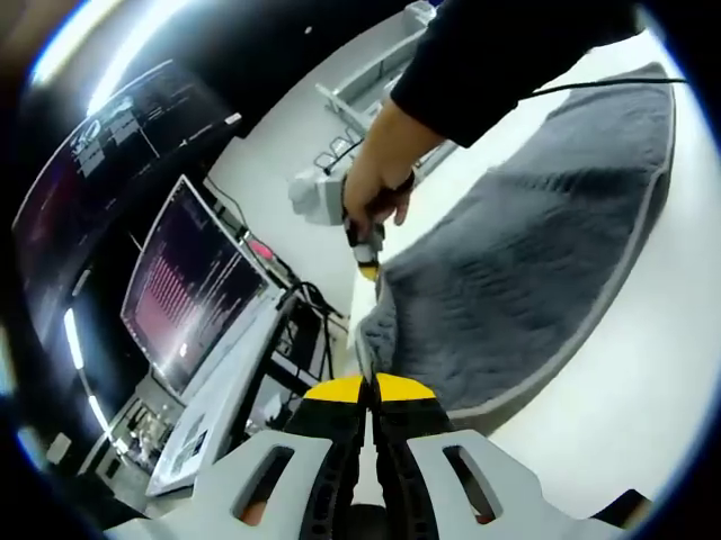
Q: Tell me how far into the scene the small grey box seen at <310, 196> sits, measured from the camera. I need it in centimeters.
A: Maybe 27.6 centimeters.
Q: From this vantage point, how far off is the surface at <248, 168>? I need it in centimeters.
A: 246.6 centimeters or so.
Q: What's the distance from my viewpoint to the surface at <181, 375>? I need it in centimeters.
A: Its depth is about 30.5 centimeters.
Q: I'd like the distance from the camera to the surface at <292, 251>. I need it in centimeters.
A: Around 265.8 centimeters.
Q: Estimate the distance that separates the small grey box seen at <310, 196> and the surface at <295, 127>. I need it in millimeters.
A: Best guess: 2817 millimeters.
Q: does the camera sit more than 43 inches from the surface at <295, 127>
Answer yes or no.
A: yes
